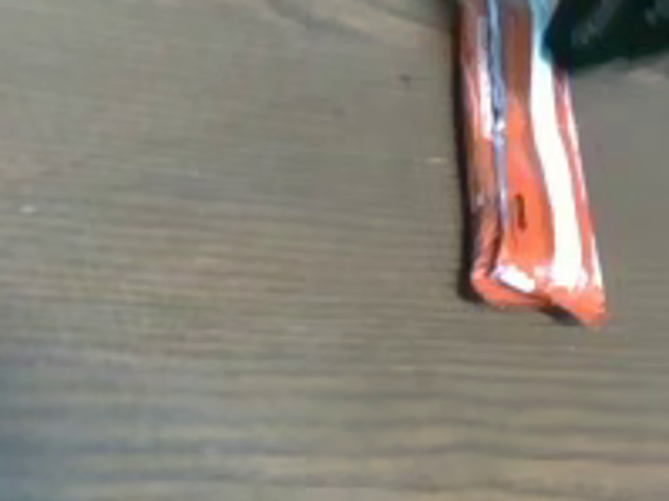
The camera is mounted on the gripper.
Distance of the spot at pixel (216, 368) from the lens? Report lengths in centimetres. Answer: Roughly 28.6 cm from the viewpoint.
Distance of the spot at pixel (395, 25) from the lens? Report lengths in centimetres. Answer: Roughly 40.2 cm from the viewpoint.
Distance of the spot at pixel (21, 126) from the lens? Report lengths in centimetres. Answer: Roughly 29.6 cm from the viewpoint.
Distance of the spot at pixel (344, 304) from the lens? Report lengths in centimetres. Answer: Roughly 31.8 cm from the viewpoint.
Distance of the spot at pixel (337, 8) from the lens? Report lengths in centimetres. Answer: Roughly 39.0 cm from the viewpoint.
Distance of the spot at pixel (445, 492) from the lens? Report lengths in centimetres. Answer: Roughly 30.0 cm from the viewpoint.
